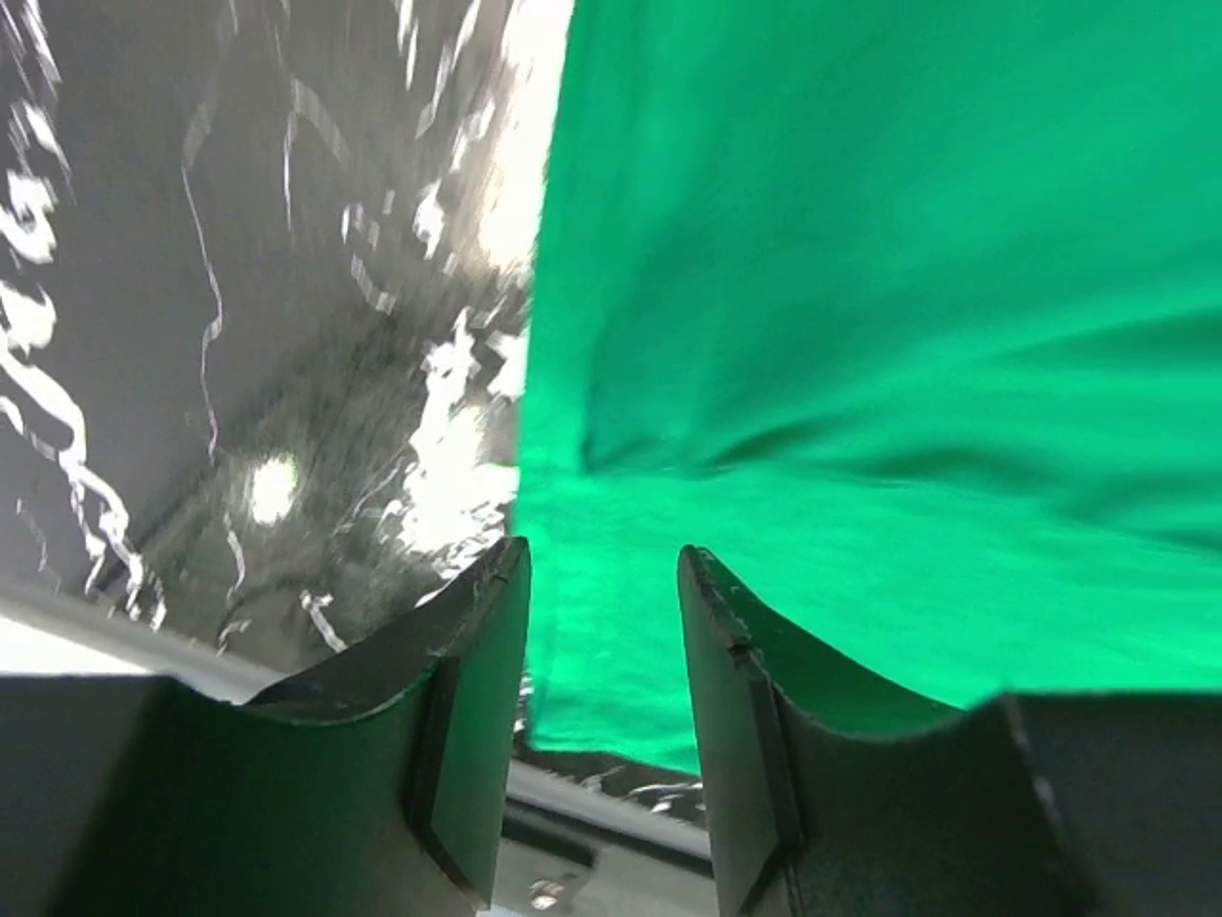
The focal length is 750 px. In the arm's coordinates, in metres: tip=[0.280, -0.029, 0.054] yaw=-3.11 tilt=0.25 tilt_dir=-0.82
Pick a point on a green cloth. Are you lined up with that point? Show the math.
Green cloth: at (875, 335)
Where the gripper would land: (632, 449)
Gap right in the image ≈ 0.048 m
Gap up in the image ≈ 0.037 m
Image right, in the arm's axes = (cos(yaw), sin(yaw)) = (cos(-3.11), sin(-3.11)) = (-1.000, -0.032)
Image up, in the arm's axes = (-sin(yaw), cos(yaw)) = (0.032, -1.000)
Move = gap right * image right + gap up * image up = 0.048 * (-1.000, -0.032) + 0.037 * (0.032, -1.000) = (-0.047, -0.039) m
Target = tip + move = (0.280, -0.029) + (-0.047, -0.039) = (0.233, -0.068) m
Distance to move = sqrt((-0.047)^2 + (-0.039)^2) = 0.061 m
Lined up (within 0.02 m)? 0.061 >= 0.02, so no
